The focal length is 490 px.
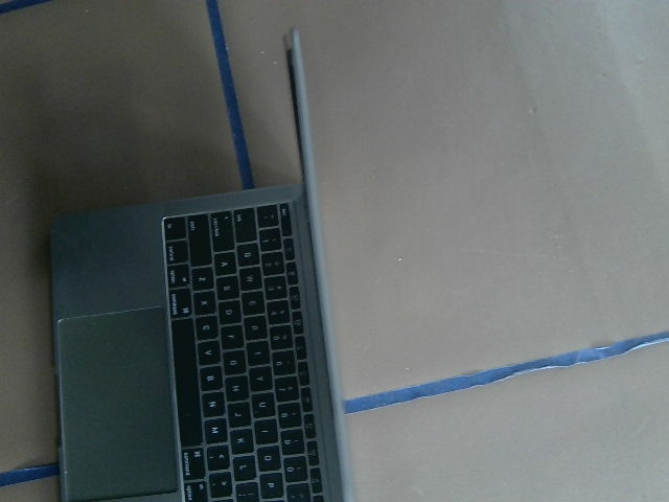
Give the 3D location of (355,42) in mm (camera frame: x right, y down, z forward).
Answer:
(18, -178, 410)

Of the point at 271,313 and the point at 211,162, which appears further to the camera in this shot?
the point at 211,162

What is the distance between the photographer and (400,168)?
0.392m

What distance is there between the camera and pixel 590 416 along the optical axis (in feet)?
1.166

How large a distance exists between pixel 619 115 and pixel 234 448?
0.397m

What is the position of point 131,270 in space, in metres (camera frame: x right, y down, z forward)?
(-0.162, 0.013, 0.386)

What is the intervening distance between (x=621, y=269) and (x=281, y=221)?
0.264m

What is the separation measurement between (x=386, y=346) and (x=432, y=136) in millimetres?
172

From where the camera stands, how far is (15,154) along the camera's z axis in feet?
1.354

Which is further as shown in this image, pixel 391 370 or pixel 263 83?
pixel 263 83

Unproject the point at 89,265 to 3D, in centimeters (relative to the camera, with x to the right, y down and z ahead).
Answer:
(-19.7, 0.9, 38.9)

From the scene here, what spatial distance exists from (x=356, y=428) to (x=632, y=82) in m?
0.352

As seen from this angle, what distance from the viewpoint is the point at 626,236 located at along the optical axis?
1.226ft

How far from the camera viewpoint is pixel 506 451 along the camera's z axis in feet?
1.165

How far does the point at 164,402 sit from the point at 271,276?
12.4 centimetres

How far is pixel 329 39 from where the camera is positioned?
41.2 cm

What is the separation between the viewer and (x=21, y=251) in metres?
0.399

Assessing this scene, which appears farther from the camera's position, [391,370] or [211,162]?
[211,162]

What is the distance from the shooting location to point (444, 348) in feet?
1.209

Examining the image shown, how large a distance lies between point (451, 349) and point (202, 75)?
0.304m

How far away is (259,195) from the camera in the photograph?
0.388m
